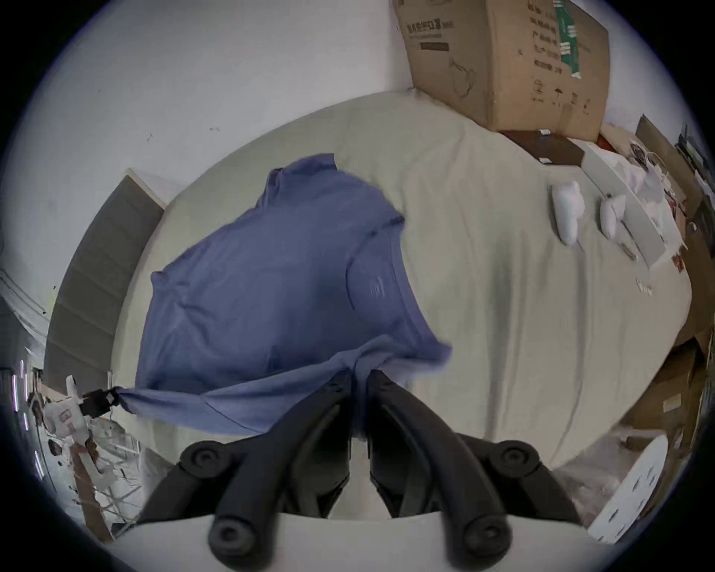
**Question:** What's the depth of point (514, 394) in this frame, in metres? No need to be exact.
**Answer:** Roughly 0.15 m.

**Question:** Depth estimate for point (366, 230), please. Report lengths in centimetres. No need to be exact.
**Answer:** Roughly 29 cm from the viewpoint.

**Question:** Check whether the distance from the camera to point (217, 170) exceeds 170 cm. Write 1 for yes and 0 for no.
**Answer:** 0

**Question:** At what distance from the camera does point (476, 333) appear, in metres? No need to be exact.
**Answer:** It's roughly 0.20 m from the lens.

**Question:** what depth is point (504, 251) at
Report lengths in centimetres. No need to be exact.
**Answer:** 23 cm from the camera.

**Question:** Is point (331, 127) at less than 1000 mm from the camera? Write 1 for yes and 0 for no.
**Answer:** 1

